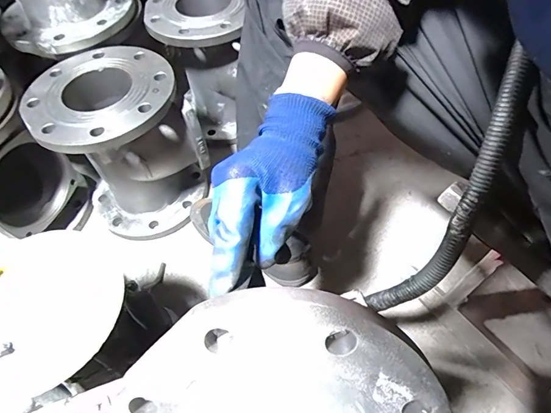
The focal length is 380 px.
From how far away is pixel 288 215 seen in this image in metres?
0.286

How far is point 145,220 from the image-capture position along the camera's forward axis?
68.6 centimetres

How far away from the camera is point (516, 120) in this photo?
30.9 cm

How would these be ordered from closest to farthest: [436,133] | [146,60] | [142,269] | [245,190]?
[245,190] → [436,133] → [146,60] → [142,269]

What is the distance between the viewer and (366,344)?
214mm

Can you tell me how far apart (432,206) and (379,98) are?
13.89 inches

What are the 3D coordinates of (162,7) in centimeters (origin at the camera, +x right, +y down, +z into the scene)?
(-19.9, -35.2, 66.6)

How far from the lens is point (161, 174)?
0.626 m

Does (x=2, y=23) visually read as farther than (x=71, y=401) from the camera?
Yes

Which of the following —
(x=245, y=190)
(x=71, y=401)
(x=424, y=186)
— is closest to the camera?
(x=245, y=190)

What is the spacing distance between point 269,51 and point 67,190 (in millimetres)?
445

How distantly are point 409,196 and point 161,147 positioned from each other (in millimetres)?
449

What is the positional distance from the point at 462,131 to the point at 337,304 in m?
0.254

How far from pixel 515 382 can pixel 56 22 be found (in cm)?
84.0

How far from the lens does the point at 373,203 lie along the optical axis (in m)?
0.699

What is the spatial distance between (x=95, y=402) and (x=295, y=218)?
24.9 cm

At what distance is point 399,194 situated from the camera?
710 millimetres

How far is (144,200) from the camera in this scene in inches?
25.88

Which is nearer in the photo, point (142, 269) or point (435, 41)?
point (435, 41)

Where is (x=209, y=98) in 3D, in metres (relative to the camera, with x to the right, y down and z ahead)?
(-0.134, -0.219, 0.770)

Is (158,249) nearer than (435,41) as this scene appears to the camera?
No

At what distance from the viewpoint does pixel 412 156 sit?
748mm

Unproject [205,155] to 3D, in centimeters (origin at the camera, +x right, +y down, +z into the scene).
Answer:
(-11.8, -8.6, 64.0)
